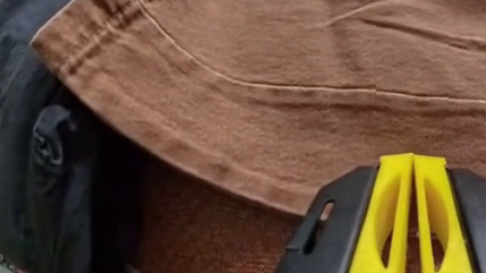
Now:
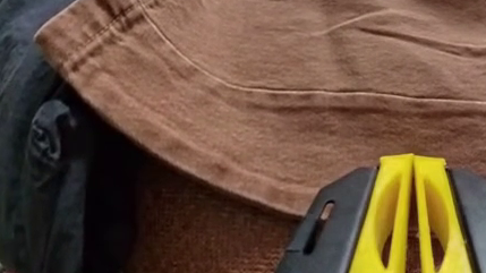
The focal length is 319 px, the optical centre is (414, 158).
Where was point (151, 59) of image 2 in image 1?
[150, 56]
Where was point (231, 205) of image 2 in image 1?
[234, 201]
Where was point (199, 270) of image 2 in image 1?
[204, 263]
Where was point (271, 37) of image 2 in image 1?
[273, 29]
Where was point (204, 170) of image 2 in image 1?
[205, 170]
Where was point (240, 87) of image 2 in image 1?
[241, 82]
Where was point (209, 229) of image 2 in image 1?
[212, 224]
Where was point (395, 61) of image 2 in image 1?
[399, 55]
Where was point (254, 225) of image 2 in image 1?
[256, 221]
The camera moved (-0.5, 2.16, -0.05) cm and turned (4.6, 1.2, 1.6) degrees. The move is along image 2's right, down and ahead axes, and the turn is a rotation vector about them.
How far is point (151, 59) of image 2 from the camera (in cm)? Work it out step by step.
Same point in image 1: (150, 56)
Lens distortion: too large to triangulate
Depth: about 20.6 cm
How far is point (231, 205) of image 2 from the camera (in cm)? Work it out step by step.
Same point in image 1: (234, 201)
Lens distortion: too large to triangulate
Depth: about 24.3 cm
